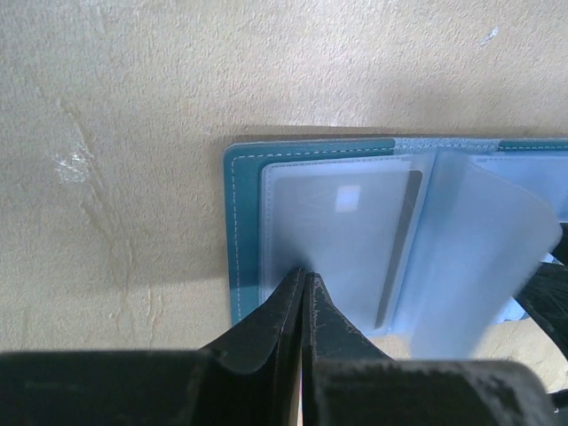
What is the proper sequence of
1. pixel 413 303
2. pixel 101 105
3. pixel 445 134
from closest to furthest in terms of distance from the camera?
pixel 101 105 < pixel 445 134 < pixel 413 303

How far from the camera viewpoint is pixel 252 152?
12.2cm

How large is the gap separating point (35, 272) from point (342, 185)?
4.34 inches

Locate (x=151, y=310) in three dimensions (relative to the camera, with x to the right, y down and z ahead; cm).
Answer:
(-5.2, 3.9, 15.7)

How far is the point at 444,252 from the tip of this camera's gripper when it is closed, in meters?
0.058

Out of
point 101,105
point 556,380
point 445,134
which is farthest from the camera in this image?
point 556,380

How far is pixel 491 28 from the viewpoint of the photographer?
0.119 m

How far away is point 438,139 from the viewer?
0.438 feet

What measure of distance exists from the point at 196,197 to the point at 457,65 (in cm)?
10.0

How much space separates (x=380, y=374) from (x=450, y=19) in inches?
4.78

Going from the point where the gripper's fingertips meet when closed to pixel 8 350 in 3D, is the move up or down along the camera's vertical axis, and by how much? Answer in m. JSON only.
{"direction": "down", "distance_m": 0.028}

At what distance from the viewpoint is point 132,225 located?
0.136 meters

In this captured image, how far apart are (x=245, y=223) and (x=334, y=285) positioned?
0.166ft

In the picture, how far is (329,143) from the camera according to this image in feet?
0.415

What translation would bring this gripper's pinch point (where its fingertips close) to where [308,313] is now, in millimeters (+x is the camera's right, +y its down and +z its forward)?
(-2, 0, -50)

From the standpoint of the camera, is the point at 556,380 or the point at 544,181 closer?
the point at 544,181

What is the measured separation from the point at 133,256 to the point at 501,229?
132mm

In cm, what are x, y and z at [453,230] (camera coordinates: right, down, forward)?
(6.7, 0.7, 14.4)

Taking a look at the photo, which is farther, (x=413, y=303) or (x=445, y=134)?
(x=413, y=303)

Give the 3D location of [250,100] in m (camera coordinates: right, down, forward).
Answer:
(-0.010, -0.035, 0.120)

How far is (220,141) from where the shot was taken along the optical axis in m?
0.125

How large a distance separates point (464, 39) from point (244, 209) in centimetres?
9.2

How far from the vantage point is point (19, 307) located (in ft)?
0.479

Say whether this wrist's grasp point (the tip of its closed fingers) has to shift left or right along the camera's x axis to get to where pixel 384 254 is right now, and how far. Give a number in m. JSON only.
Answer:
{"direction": "right", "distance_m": 0.034}

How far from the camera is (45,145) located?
0.389ft

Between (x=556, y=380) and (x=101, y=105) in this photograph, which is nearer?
(x=101, y=105)

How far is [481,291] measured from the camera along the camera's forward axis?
14.0 centimetres
